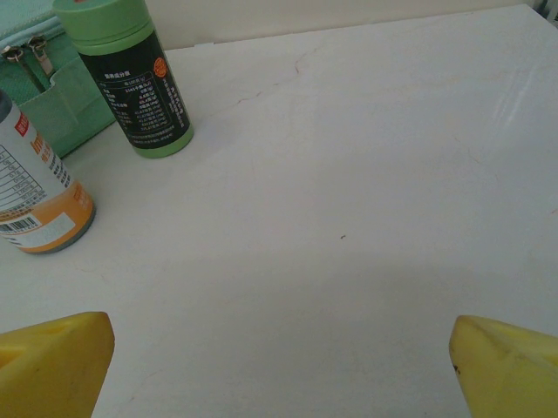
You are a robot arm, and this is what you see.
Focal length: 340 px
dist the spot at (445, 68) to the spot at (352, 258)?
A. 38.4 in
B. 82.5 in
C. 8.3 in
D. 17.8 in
C
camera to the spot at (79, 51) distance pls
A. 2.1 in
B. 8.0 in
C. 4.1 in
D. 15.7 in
B
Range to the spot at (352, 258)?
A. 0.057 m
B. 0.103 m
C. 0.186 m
C
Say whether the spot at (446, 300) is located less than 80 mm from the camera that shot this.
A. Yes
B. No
B
